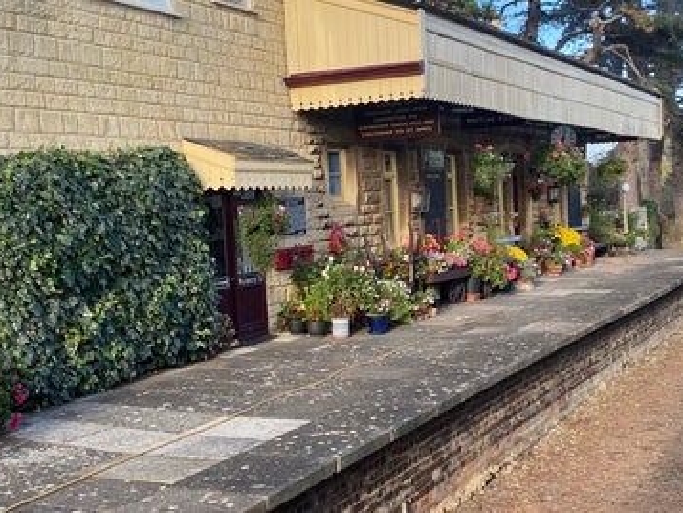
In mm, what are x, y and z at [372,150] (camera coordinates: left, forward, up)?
(-396, 11571, 1365)

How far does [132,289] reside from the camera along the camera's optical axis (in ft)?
25.0

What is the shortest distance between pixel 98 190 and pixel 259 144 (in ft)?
8.69

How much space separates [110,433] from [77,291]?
154cm

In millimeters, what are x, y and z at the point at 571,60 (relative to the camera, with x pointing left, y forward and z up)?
(-3462, 13480, 2956)

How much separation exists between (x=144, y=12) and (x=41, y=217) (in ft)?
8.34

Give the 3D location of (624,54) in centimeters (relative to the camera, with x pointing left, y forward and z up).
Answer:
(-839, 2643, 598)

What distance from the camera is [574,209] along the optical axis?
735 inches

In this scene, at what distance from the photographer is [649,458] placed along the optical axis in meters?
7.22

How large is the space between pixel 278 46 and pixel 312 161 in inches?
53.2

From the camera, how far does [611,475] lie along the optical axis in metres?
6.85

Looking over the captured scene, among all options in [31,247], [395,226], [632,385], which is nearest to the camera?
[31,247]

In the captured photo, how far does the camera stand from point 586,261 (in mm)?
16823

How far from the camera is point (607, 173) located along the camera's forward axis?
684 inches

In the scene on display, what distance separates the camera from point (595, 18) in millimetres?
24830

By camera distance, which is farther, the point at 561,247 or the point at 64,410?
the point at 561,247

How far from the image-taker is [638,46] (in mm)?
26126

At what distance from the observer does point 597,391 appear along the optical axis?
9.62 m

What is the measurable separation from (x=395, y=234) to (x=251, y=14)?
3.69 metres

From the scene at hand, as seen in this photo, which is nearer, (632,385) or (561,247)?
(632,385)

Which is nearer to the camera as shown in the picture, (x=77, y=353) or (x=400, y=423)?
(x=400, y=423)

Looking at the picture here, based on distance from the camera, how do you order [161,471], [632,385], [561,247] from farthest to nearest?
[561,247], [632,385], [161,471]

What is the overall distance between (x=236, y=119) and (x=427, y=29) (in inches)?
86.7
